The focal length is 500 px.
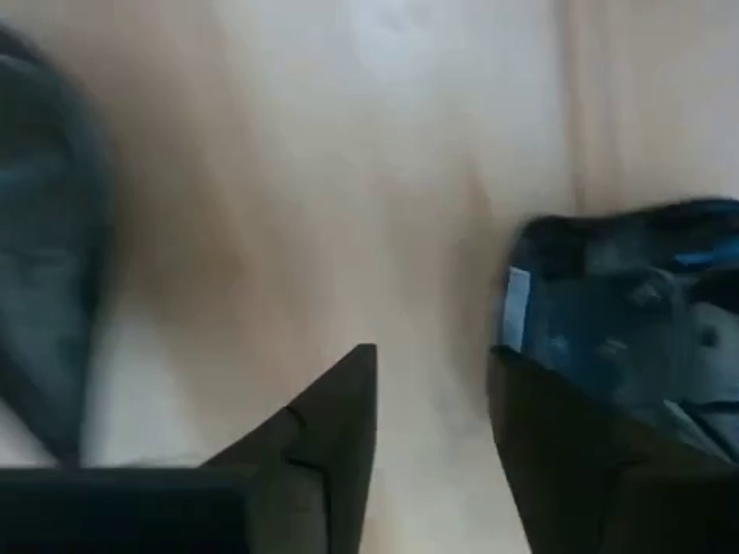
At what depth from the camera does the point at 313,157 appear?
0.116 meters

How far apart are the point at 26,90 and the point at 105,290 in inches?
1.73

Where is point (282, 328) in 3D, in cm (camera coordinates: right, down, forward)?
(-2.1, 1.3, 12.5)

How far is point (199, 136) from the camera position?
0.367 feet

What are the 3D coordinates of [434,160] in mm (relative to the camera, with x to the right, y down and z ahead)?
(16, -28, 119)

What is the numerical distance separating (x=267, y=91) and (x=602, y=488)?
0.099 metres

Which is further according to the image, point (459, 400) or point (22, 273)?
point (459, 400)

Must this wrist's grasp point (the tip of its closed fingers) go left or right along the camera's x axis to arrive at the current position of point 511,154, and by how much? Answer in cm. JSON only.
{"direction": "right", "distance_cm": 2.1}

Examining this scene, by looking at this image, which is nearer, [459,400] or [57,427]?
[57,427]

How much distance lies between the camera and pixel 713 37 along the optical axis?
12.0 centimetres

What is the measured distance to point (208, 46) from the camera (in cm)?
10.8

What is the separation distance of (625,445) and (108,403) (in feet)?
0.380

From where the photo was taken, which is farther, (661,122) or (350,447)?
(661,122)

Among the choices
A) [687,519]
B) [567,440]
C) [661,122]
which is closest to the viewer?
[687,519]

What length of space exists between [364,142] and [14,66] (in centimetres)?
7.1

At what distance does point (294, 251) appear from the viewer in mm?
121

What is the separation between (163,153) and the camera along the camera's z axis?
0.112 metres

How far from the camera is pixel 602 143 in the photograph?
12.3 cm

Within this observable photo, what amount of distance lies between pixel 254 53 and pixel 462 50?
4.7cm

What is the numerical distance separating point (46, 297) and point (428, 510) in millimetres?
112

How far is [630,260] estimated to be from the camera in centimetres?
11.0

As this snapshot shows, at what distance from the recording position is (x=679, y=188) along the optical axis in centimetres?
12.8

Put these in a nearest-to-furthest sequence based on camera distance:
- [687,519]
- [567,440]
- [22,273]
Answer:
1. [687,519]
2. [567,440]
3. [22,273]

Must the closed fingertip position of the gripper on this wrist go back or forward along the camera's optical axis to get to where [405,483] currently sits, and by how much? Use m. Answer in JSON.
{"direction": "forward", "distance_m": 0.032}

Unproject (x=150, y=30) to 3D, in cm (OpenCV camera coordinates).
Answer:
(-4.6, -5.2, 10.6)

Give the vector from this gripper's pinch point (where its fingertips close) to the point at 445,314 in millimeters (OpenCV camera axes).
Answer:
(6, -9, 21)

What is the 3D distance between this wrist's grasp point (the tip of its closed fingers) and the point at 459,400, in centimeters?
3.3
